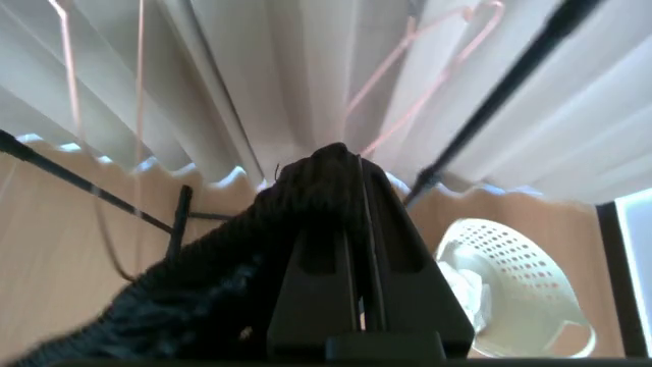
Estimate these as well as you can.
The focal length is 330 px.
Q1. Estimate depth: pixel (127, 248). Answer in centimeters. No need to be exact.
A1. 134 cm

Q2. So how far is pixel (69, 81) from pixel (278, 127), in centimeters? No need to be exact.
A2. 58 cm

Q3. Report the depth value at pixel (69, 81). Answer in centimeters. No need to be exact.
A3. 88 cm

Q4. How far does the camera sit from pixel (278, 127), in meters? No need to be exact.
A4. 1.06 m

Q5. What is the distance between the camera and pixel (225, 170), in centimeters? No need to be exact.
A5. 141 cm

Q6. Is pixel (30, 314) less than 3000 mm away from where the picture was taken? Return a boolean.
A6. True

